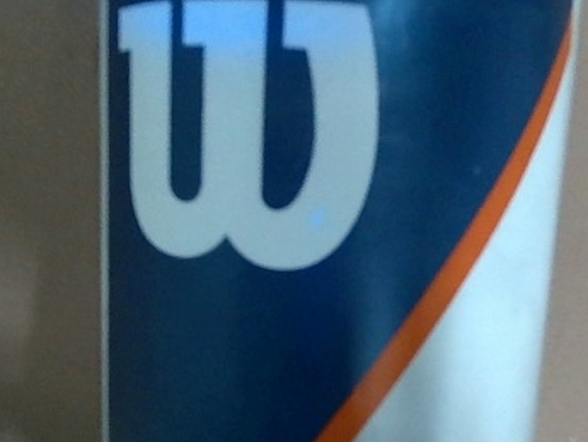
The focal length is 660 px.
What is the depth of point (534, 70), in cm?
8.7
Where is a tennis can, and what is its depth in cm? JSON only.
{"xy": [331, 284], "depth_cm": 8.2}
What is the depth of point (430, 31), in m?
0.08
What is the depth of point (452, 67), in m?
0.08
